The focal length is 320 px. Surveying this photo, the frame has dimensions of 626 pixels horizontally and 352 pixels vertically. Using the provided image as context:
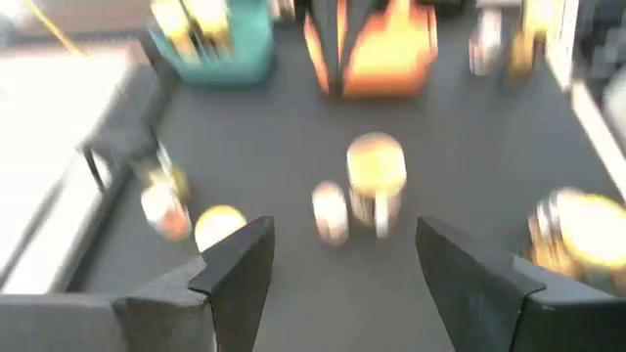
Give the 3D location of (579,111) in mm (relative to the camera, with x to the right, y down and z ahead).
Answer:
(411, -105, 488)

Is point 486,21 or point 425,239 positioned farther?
point 486,21

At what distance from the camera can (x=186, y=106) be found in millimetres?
594

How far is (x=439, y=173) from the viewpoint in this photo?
454 mm

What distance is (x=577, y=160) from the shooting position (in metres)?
0.442

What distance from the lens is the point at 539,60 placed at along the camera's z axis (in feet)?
1.844

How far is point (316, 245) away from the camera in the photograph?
413 mm

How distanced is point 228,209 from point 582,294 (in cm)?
43.9

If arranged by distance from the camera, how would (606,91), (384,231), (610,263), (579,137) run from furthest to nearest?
1. (606,91)
2. (579,137)
3. (384,231)
4. (610,263)

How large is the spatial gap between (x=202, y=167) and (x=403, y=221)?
0.318 meters

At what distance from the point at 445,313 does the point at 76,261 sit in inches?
19.31

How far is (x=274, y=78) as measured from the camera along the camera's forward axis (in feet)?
2.007

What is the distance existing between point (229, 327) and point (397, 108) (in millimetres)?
516

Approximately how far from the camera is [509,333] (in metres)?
0.061

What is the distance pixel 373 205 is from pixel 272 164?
0.643ft

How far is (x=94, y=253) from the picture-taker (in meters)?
0.435

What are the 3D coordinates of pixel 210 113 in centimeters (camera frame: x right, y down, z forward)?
(-19.1, -11.8, 57.5)

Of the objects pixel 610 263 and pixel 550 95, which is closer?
pixel 610 263

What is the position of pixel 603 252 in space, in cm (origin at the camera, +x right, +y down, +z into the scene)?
(25.5, 6.5, 27.7)

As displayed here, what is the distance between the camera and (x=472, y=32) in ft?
2.047

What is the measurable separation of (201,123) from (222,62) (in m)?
0.125

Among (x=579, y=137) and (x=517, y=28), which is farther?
(x=517, y=28)

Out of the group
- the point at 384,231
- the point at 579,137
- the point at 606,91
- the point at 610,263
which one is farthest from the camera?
the point at 606,91
